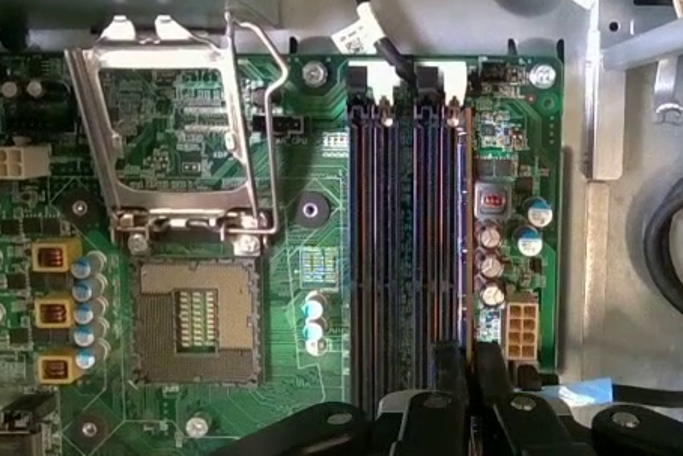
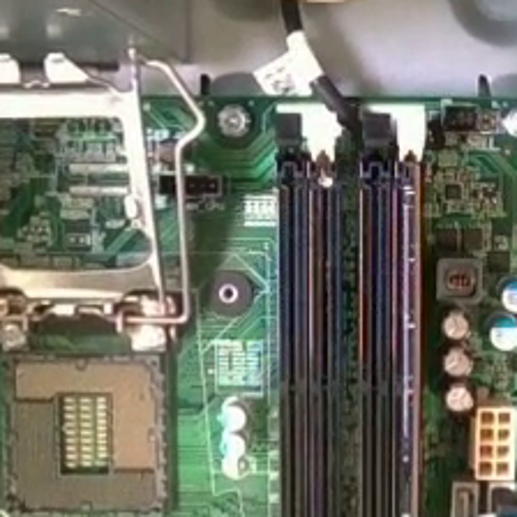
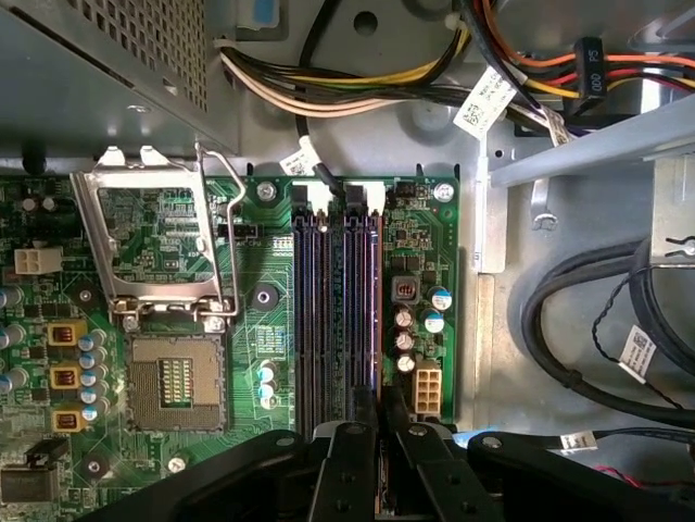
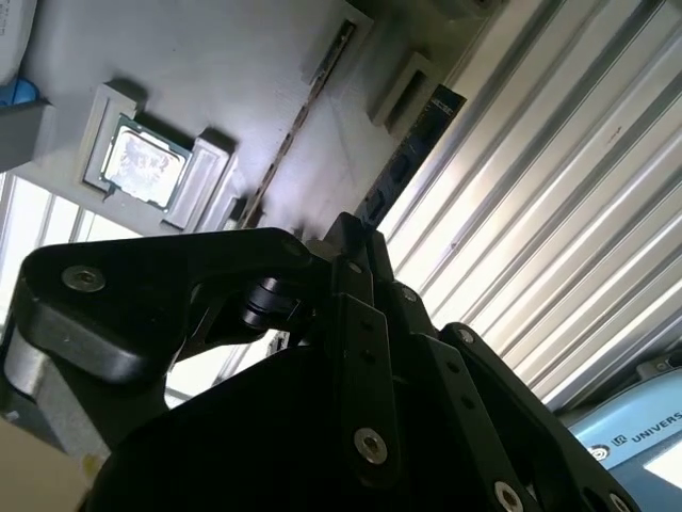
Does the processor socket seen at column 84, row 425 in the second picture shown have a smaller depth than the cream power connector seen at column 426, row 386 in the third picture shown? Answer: No
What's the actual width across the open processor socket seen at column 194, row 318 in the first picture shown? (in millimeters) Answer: ~39 millimeters
